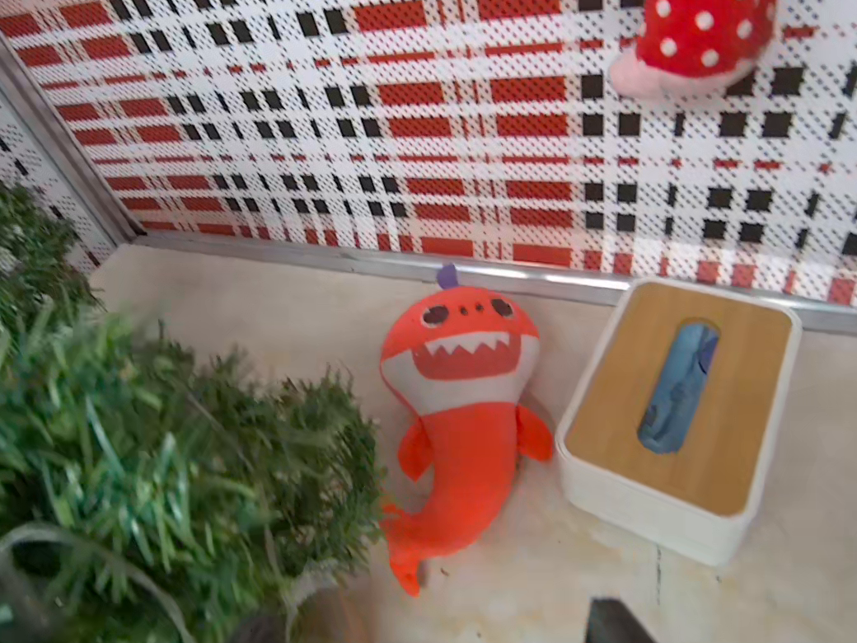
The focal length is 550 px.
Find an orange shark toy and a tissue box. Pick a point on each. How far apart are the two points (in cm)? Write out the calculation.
Orange shark toy: at (461, 417), depth ≈ 40.0 cm
Tissue box: at (683, 417), depth ≈ 37.7 cm
Offset across the image ≈ 15.0 cm
Depth offset = 40.0 - 37.7 = 2.3 cm
Total distance = sqrt(offset across the image^2 + depth offset^2) = sqrt(15.0^2 + 2.3^2) = 15.2 cm
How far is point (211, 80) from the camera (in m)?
0.607
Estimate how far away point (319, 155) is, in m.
0.632
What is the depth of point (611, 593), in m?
0.369
